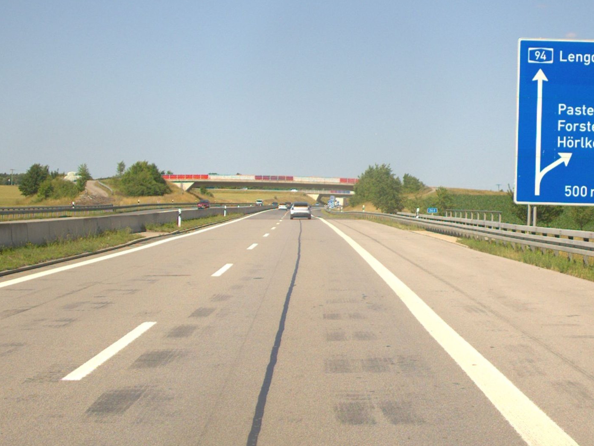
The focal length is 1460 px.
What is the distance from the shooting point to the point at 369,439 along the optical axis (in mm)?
9652

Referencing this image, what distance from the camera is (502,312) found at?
20.7 metres

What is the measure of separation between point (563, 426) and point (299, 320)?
937 cm

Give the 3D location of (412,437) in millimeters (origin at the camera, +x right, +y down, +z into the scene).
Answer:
(772, 1422, 9757)

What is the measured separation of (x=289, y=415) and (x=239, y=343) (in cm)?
570

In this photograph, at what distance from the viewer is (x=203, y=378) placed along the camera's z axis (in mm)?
12969

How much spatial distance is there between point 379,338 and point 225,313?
159 inches

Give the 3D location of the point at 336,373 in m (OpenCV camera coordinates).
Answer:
(0.37, 1.37, 13.47)

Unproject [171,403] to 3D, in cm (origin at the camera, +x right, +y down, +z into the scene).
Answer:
(-97, 138, 1131)

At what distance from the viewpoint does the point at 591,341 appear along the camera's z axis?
1649 centimetres

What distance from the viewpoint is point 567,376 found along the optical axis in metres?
13.2

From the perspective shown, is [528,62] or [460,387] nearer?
[460,387]

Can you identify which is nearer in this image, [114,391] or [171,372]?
[114,391]

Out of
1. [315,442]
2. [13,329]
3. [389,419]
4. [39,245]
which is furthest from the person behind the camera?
[39,245]

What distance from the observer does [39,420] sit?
10473 millimetres

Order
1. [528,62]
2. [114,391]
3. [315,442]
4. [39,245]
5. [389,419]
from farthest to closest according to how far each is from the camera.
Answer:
[528,62], [39,245], [114,391], [389,419], [315,442]

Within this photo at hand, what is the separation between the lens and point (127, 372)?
13418mm

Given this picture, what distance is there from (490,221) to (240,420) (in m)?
45.2

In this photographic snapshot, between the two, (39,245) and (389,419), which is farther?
(39,245)

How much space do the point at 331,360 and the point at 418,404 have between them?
3.14 m

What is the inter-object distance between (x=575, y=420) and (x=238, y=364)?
172 inches

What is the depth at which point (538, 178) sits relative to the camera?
49671 millimetres

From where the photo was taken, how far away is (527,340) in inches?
653
